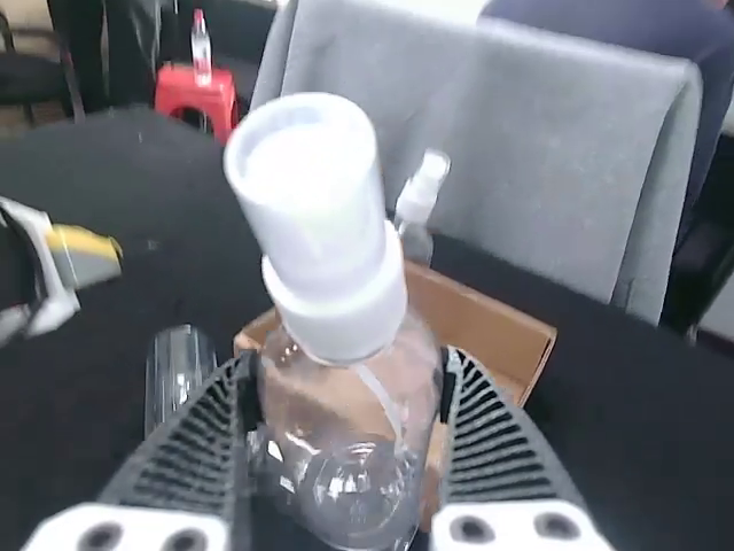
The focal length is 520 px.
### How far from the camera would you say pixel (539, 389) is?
Depth: 15 inches.

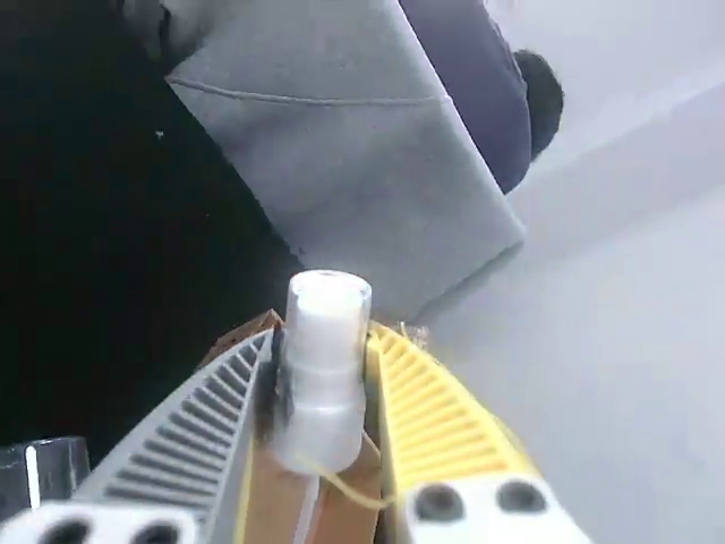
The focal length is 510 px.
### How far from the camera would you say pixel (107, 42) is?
Depth: 18 inches.

